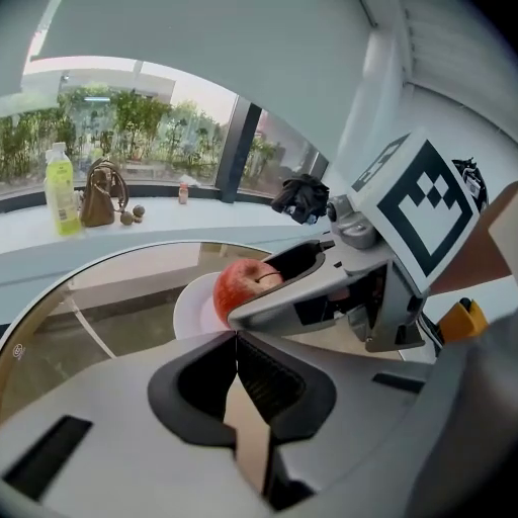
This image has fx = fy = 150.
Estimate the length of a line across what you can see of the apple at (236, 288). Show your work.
True size ≈ 7.1 cm
Opposite edges: (215, 306), (267, 264)
Apparent size = sqrt((267 - 215)^2 + (306 - 264)^2) = 67 px
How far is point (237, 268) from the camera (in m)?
0.15
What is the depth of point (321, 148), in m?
0.98
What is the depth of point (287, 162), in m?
1.14
